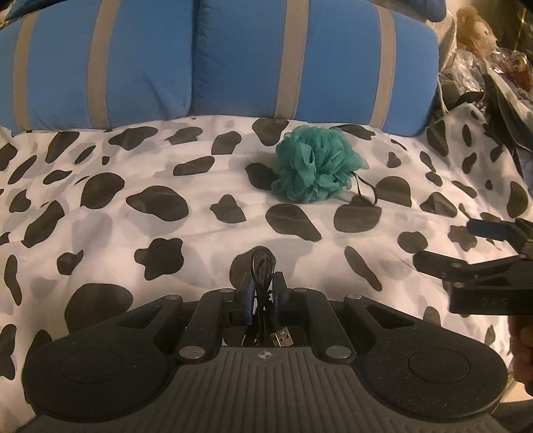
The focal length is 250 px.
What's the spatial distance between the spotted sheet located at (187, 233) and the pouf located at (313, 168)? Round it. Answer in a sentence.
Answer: As the crow flies, the spotted sheet located at (187, 233) to the pouf located at (313, 168) is 17 cm.
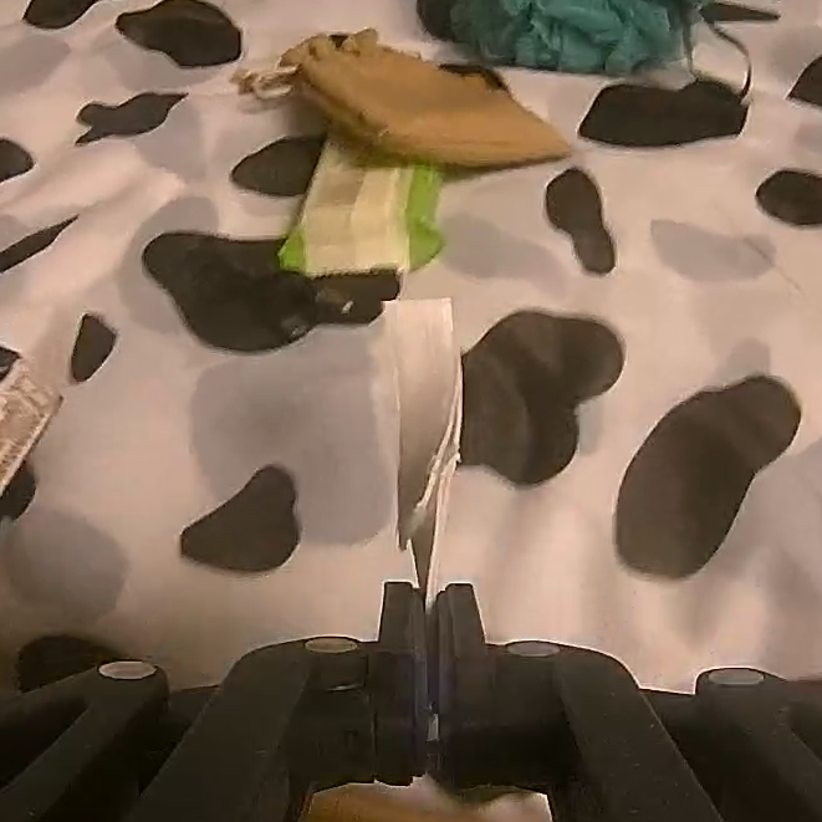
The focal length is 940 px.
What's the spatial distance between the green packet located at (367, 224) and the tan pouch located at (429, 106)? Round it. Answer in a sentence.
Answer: As the crow flies, the green packet located at (367, 224) to the tan pouch located at (429, 106) is 6 cm.
